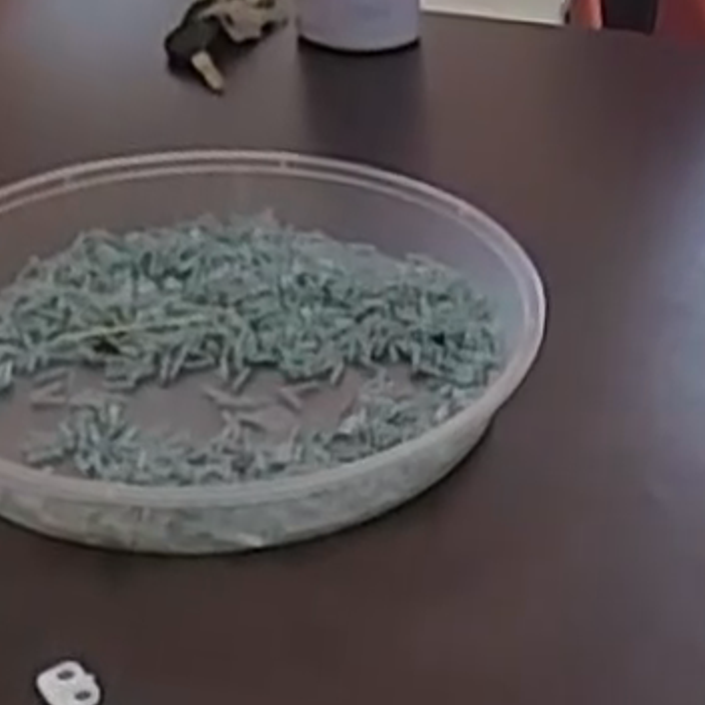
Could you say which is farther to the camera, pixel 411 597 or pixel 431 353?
pixel 431 353

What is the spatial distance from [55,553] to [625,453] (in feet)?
0.644

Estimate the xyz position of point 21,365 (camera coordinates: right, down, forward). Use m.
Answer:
(-0.122, 0.005, 0.540)

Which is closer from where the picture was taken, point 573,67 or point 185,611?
point 185,611

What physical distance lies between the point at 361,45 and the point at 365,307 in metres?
0.311

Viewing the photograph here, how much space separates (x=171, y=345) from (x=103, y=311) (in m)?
0.034

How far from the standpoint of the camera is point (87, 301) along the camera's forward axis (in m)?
0.568

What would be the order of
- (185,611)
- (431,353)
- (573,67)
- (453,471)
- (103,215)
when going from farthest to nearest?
(573,67) → (103,215) → (431,353) → (453,471) → (185,611)

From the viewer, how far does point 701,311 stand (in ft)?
1.913

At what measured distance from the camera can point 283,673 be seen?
405mm

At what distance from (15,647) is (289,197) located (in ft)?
0.867

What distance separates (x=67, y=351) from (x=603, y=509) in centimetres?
21.2

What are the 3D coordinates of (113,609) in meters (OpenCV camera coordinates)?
(-0.071, 0.077, 0.431)

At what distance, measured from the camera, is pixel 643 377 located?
1.770ft

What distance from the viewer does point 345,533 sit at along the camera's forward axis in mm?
455

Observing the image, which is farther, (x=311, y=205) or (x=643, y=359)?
(x=311, y=205)

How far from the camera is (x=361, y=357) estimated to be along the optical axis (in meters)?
0.543

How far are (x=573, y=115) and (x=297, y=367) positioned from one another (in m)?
0.408

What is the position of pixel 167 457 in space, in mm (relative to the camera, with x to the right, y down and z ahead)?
(-61, 35, 482)

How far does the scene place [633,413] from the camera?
0.520 meters

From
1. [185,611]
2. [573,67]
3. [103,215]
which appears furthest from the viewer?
[573,67]

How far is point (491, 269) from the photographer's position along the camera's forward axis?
0.547m

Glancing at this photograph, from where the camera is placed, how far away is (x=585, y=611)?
42.9cm
